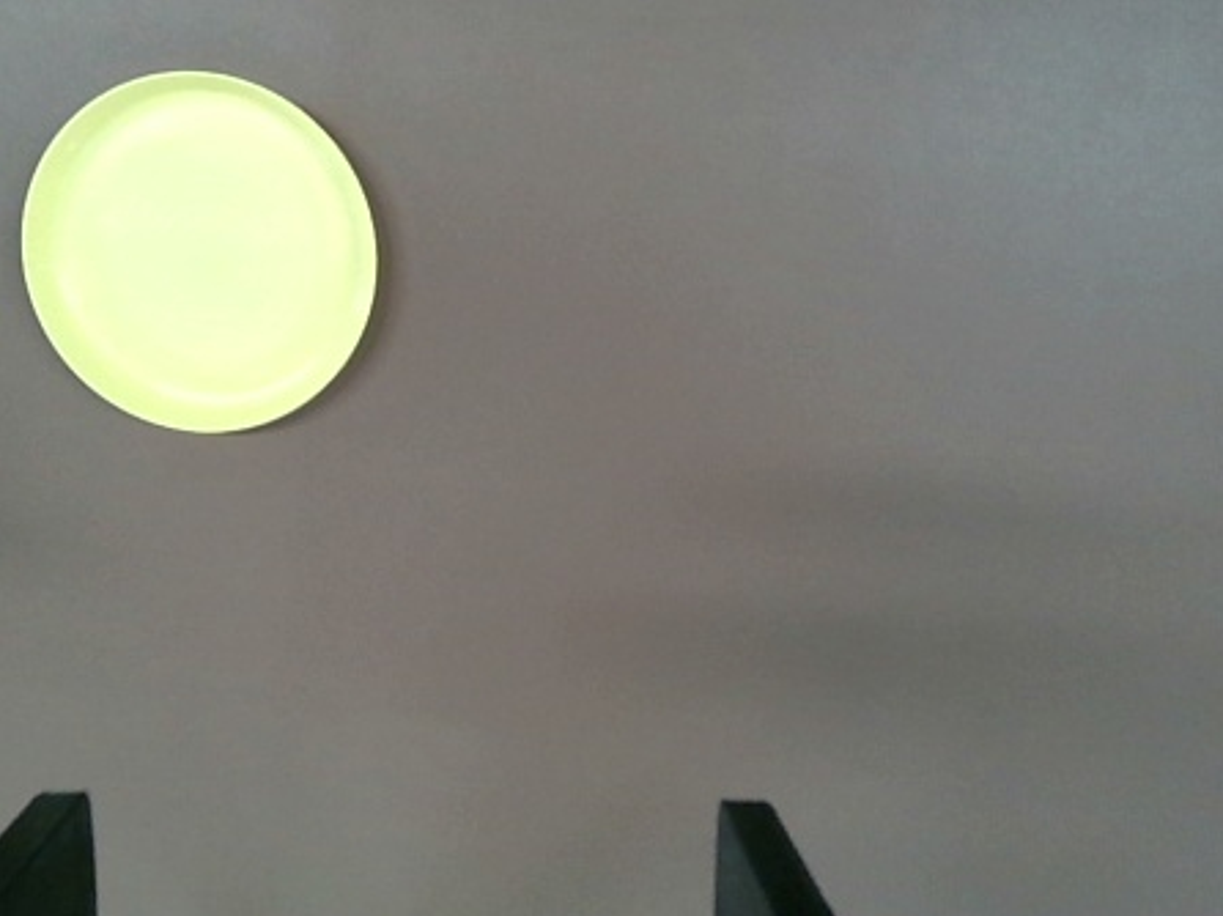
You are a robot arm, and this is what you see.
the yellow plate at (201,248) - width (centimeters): 18.8
